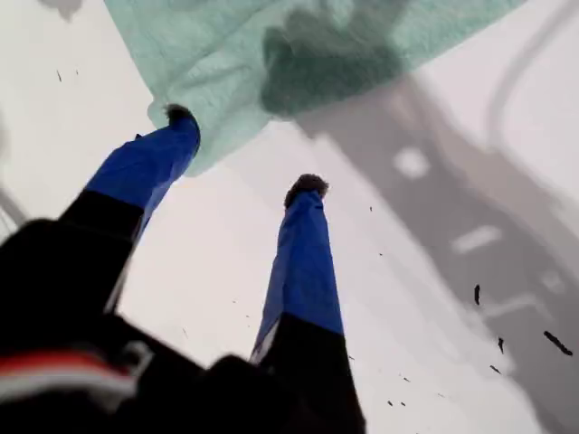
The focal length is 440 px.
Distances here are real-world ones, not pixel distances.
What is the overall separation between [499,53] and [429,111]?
0.100ft

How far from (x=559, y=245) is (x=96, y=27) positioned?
9.76 inches

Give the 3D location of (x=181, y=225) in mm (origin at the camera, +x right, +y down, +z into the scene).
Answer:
(-69, 5, 290)

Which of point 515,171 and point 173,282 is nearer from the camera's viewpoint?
point 515,171

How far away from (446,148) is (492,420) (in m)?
0.148

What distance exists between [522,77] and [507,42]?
13 millimetres

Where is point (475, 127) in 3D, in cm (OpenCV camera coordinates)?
(7.0, -3.3, 16.5)

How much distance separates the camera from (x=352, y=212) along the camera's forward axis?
0.215 m

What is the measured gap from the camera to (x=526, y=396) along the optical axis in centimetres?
21.2

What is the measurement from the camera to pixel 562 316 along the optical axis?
0.183 metres

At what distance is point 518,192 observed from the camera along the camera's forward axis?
0.169 m

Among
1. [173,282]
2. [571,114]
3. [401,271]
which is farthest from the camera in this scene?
[173,282]

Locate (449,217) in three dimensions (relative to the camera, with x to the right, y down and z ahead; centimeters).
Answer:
(6.9, 0.0, 19.0)

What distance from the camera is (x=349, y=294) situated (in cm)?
24.1

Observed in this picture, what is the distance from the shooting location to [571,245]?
16.8cm

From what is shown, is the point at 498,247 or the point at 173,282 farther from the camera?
the point at 173,282

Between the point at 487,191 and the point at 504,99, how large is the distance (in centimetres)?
3.7

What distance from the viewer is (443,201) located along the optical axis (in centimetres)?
18.7

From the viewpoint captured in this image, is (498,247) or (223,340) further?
(223,340)

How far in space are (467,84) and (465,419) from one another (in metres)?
0.176

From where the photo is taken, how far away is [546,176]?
0.528 ft

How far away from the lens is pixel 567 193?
0.160 metres

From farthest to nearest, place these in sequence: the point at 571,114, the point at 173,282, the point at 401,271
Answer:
the point at 173,282 > the point at 401,271 > the point at 571,114
